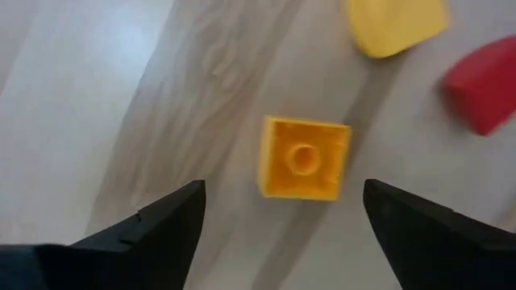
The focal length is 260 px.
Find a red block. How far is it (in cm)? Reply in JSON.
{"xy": [480, 77], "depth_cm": 11.6}
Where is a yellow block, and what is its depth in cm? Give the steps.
Pixel: (393, 23)
Edges: (351, 29), (444, 29)
Size in the image = 444 - 351 = 93 px
Physical size: about 3.7 cm
Distance = focal length * physical size / size in the image = 260 * 3.7 / 93 = 10.3 cm
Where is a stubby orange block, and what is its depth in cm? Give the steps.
Pixel: (305, 145)
Edges: (299, 198), (308, 121)
Size in the image = sqrt((308 - 299)^2 + (198 - 121)^2) = 78 px
Physical size: about 3.2 cm
Distance = focal length * physical size / size in the image = 260 * 3.2 / 78 = 10.7 cm
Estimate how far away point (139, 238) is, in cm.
6.1
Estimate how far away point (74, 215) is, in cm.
11.7
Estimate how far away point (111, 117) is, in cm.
11.1
